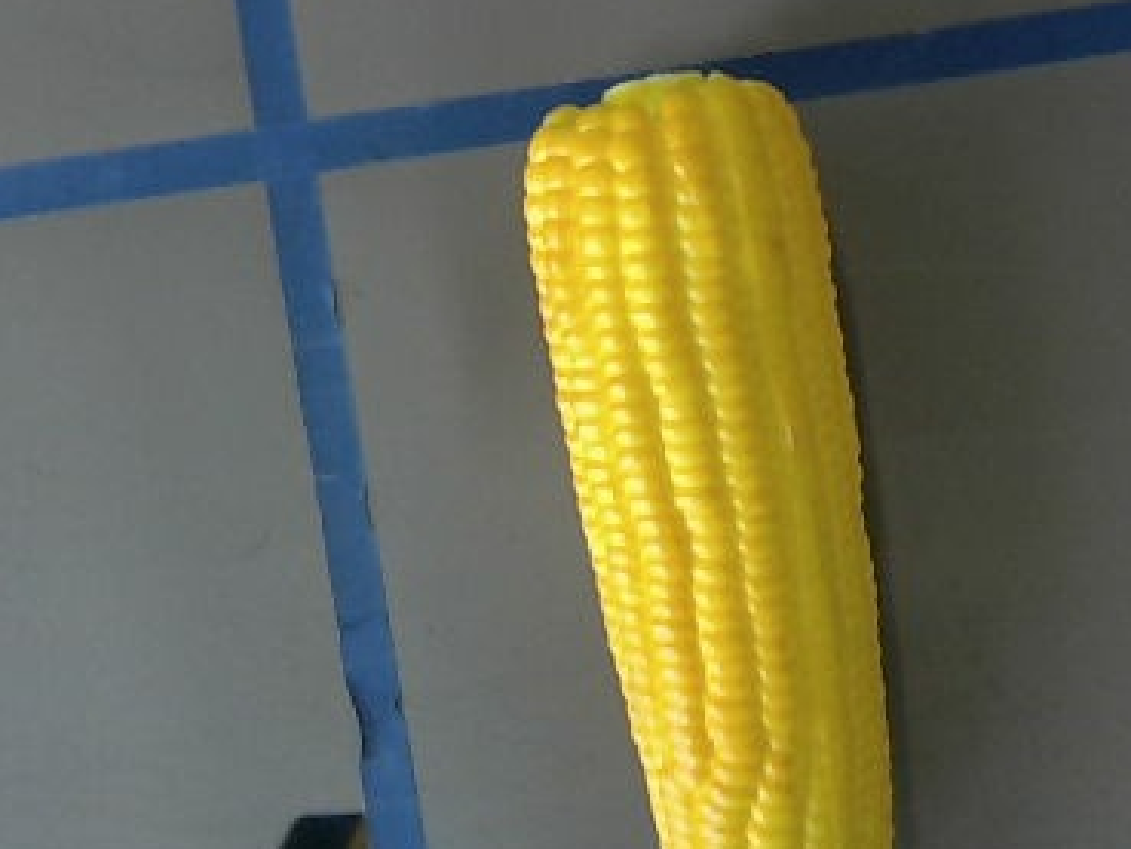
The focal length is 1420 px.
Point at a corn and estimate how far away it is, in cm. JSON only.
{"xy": [669, 191], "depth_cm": 22.7}
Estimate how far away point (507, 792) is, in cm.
27.8
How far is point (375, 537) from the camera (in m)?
0.273
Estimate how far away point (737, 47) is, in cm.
26.8
